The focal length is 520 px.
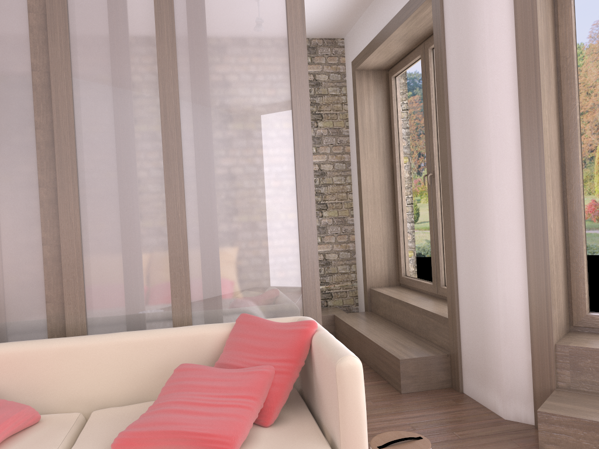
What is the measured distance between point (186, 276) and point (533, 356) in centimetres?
197

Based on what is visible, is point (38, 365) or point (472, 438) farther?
point (472, 438)

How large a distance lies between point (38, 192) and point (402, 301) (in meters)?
3.05

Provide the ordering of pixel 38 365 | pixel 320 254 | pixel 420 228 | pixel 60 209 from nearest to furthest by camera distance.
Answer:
pixel 38 365 → pixel 60 209 → pixel 420 228 → pixel 320 254

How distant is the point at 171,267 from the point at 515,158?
201cm

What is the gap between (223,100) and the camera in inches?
109

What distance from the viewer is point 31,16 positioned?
267 centimetres

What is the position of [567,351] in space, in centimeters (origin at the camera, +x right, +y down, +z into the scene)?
(146, 69, 283)

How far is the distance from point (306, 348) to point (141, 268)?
3.45 feet

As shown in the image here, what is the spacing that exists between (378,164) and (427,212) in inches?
37.2

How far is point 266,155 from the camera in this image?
111 inches

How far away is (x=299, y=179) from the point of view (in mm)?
2839

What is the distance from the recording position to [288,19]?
9.27 feet

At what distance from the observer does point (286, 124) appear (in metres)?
2.84

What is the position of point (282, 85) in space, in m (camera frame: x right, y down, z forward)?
(-0.09, -0.76, 2.83)

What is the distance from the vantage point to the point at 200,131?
275cm

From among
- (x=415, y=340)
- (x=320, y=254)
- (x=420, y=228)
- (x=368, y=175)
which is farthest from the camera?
(x=320, y=254)

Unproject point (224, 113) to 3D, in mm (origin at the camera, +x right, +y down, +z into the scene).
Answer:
(-402, -593, 2774)

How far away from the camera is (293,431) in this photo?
2.00 metres

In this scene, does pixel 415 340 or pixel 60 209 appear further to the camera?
pixel 415 340

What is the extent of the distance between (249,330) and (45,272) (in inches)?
44.9

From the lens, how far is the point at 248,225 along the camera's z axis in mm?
2798

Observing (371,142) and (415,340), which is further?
(371,142)
